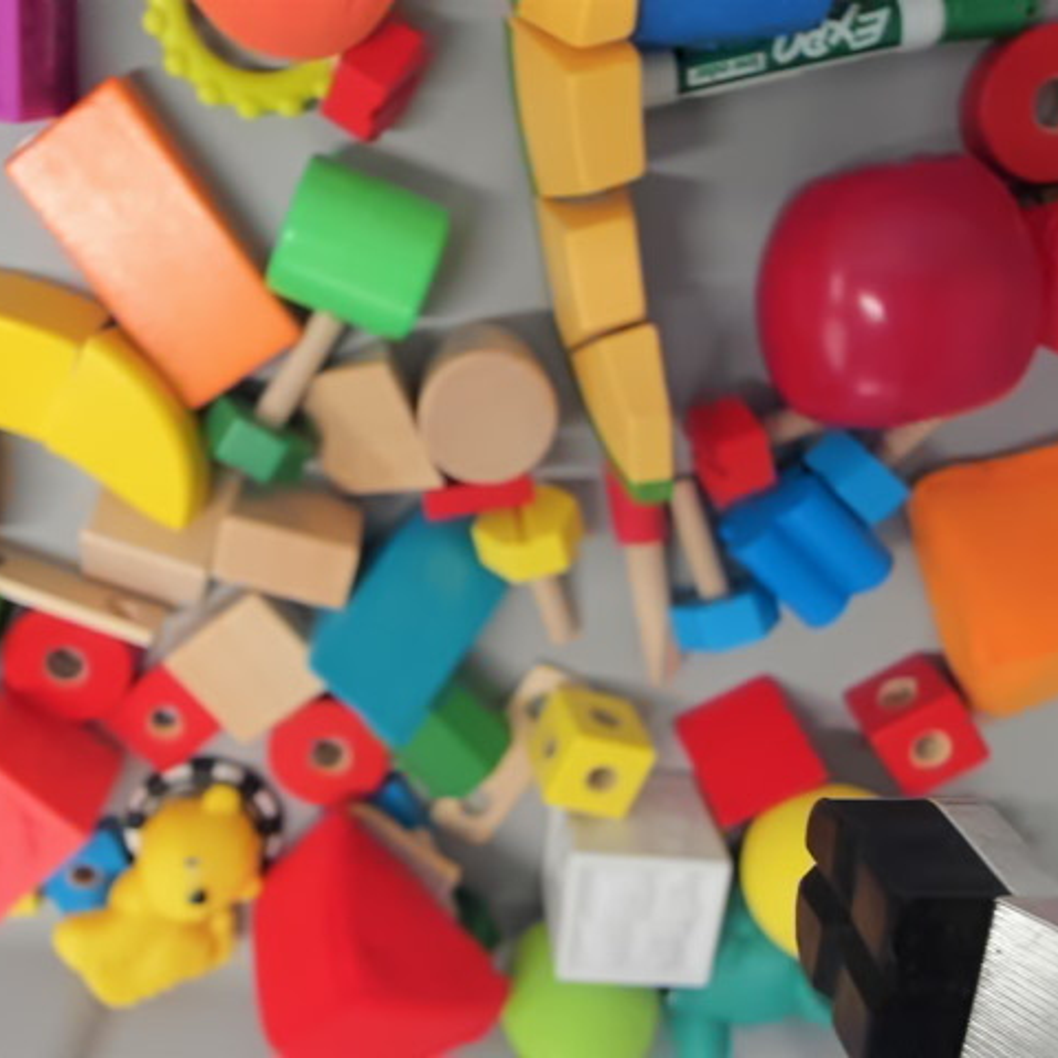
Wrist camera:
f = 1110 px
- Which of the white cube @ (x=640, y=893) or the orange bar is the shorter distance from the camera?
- the orange bar
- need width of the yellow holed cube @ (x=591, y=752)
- about 4.2 cm
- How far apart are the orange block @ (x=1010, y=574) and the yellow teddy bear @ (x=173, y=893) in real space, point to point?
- about 31.0 cm
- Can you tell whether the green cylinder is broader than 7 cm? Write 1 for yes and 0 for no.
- 0
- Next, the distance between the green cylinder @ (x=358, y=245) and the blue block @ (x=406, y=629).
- about 12.5 cm
